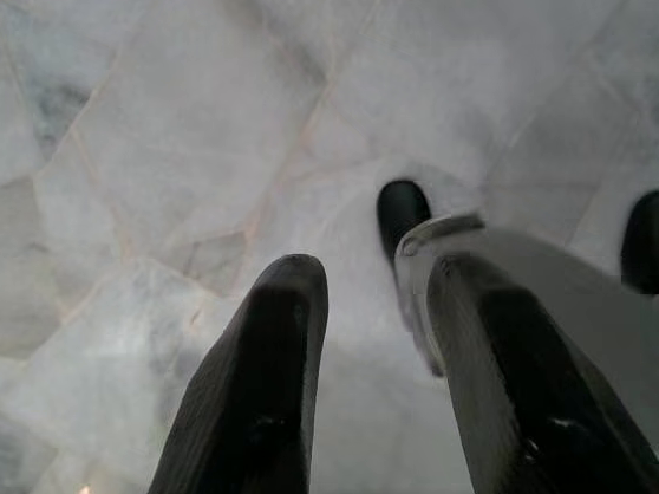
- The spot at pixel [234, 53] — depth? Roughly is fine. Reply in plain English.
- About 659 mm.
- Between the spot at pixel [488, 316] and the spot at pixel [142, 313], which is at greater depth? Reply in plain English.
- the spot at pixel [142, 313]
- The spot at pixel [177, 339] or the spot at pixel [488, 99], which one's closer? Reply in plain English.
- The spot at pixel [488, 99] is nearer.
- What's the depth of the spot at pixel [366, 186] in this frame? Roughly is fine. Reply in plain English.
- 660 mm from the camera.
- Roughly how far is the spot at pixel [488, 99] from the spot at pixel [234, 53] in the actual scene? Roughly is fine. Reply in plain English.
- Estimated: 345 mm.
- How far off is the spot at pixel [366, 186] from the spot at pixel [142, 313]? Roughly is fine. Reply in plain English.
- About 381 mm.
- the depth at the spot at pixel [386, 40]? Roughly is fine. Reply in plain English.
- 632 mm.
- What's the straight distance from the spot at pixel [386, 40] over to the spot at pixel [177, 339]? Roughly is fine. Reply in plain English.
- Just about 514 mm.
